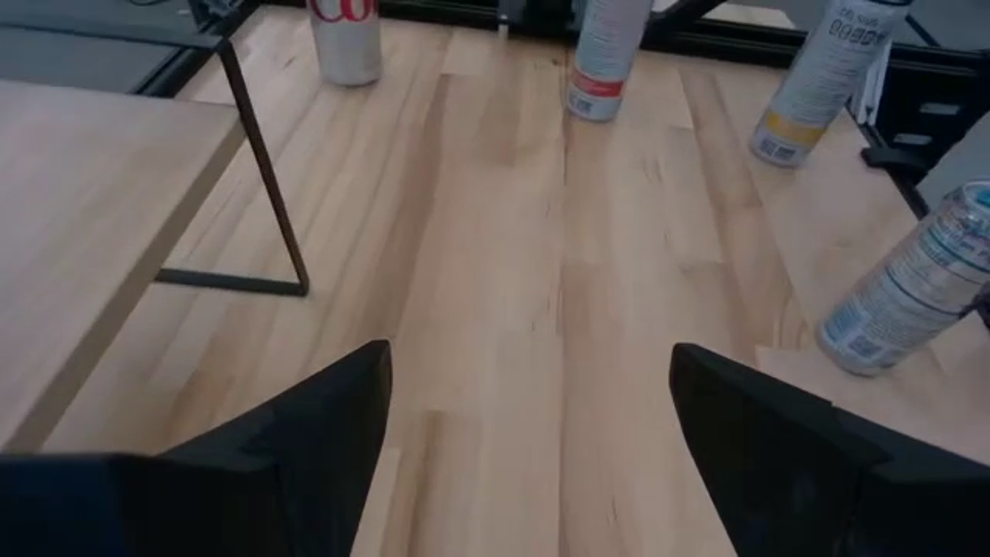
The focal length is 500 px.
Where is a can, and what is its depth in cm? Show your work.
Location: (851, 36)
Opposite edges: (798, 54), (852, 90)
Size in the image = sqrt((852 - 798)^2 + (90 - 54)^2) = 65 px
True size: about 5.6 cm
Distance = focal length * true size / size in the image = 500 * 5.6 / 65 = 43.1 cm
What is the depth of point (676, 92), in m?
0.576
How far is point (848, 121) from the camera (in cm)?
57.1
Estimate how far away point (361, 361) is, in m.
0.092
